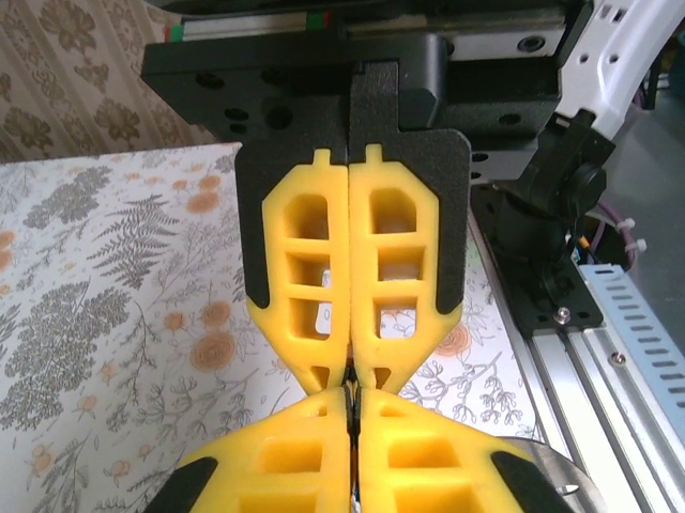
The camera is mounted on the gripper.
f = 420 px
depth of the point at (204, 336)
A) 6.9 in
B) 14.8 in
B) 14.8 in
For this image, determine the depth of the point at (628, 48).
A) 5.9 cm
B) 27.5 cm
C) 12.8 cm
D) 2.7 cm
B) 27.5 cm
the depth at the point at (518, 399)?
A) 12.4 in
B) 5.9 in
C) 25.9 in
A) 12.4 in
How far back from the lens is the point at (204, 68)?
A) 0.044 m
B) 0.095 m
B) 0.095 m
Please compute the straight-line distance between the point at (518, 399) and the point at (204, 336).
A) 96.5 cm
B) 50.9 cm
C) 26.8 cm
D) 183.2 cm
C) 26.8 cm
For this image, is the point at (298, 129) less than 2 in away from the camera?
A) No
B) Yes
A) No
